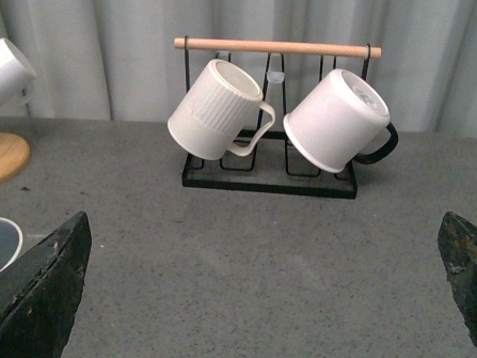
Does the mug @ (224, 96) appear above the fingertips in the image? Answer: yes
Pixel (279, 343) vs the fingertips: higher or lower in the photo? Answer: lower
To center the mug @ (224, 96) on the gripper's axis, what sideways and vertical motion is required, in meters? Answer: 0.006 to the left; 0.136 down
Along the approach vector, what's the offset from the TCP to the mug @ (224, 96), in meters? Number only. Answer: 0.348
